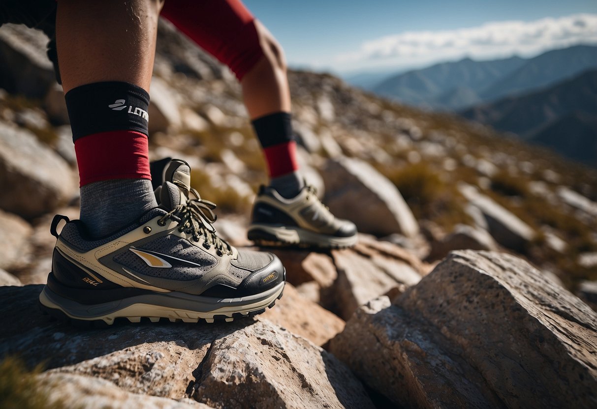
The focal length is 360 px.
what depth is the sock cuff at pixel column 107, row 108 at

400 mm

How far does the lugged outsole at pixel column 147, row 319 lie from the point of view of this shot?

451 mm

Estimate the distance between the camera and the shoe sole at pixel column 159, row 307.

443 mm

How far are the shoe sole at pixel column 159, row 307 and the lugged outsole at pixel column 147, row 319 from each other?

28 mm

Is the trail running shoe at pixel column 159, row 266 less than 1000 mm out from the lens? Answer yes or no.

yes

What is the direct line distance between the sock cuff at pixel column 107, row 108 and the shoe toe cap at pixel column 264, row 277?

284 mm

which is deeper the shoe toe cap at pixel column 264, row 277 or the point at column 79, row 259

the shoe toe cap at pixel column 264, row 277

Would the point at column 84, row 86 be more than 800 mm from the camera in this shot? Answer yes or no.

no

